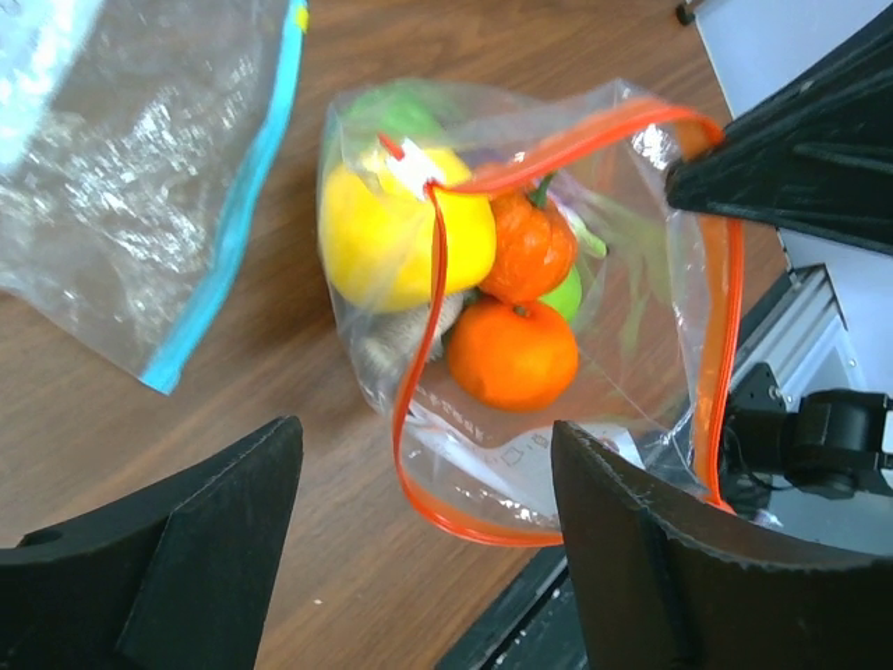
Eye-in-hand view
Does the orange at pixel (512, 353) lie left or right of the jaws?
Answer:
Right.
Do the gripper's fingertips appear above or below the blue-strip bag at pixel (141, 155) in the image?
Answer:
Below.
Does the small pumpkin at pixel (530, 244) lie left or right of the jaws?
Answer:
Right.
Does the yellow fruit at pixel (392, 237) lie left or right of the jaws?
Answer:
Left.
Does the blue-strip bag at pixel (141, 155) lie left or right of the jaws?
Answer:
Left.
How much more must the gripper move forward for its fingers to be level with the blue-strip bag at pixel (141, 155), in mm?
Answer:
About 169mm.
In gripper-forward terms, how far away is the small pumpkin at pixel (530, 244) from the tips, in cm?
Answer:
About 13.4cm.
